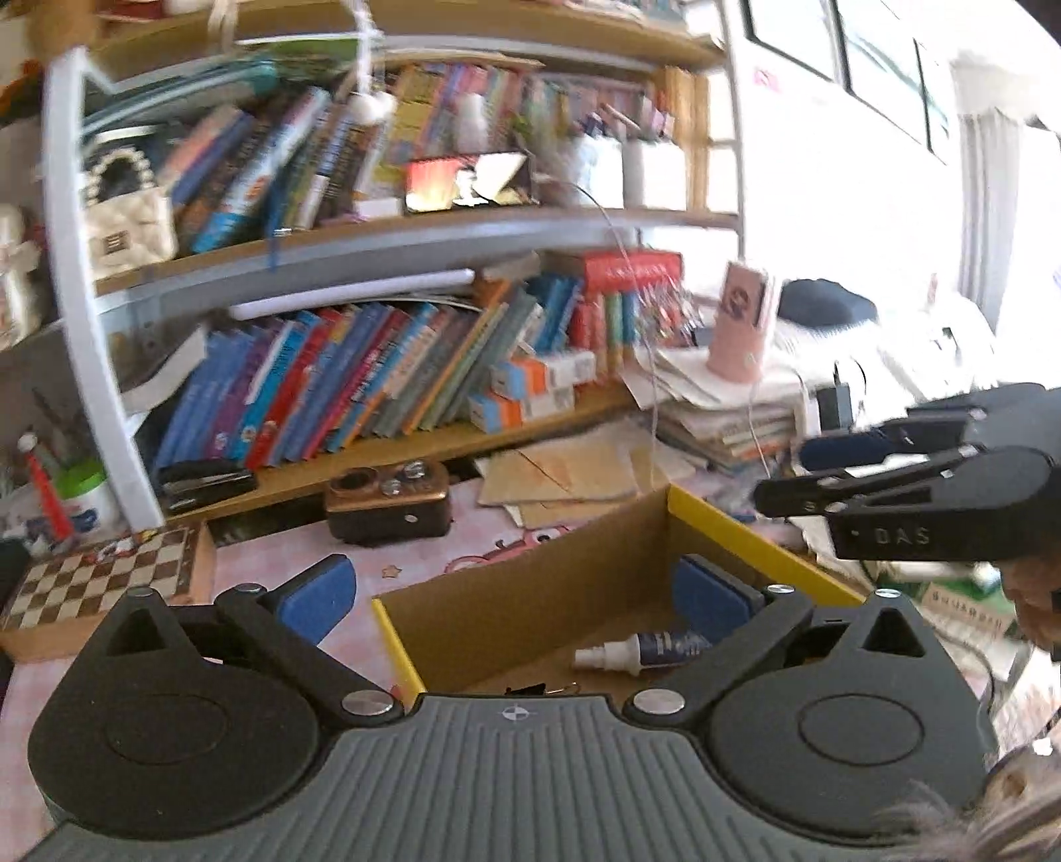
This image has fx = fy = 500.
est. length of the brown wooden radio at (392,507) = 13 cm
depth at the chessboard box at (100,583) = 37 cm
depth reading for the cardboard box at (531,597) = 33 cm
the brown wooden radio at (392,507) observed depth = 49 cm
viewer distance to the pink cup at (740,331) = 61 cm
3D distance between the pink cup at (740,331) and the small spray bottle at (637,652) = 47 cm
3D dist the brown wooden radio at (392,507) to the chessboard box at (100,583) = 34 cm
